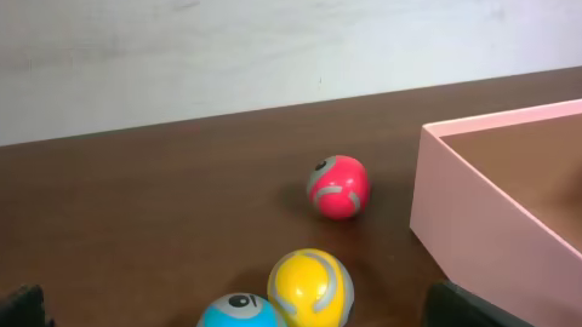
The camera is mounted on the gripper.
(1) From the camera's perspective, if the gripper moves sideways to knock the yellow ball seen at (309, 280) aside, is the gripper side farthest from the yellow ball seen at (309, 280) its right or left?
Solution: left
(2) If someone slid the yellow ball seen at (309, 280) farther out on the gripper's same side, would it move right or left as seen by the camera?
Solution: right
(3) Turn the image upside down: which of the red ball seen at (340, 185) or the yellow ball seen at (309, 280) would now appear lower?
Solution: the red ball
